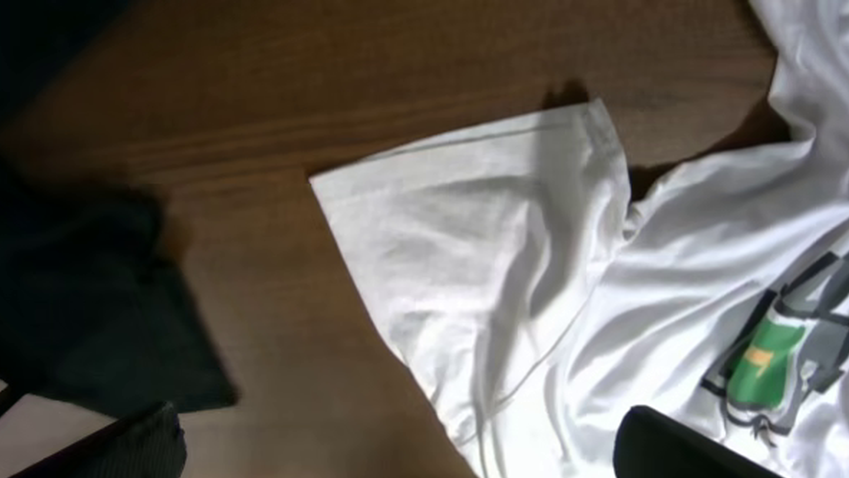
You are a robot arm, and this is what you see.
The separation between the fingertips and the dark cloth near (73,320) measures 333 mm.
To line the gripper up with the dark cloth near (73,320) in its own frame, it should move 235 mm left and 109 mm down.
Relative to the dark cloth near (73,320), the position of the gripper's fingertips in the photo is lower.
